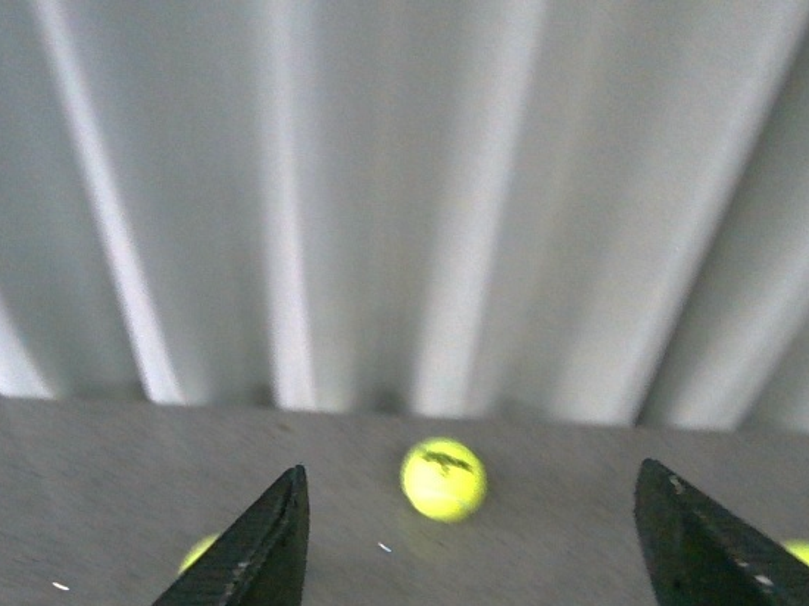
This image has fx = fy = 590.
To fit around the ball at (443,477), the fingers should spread 79 millimeters.
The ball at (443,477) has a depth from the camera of 500 millimeters.
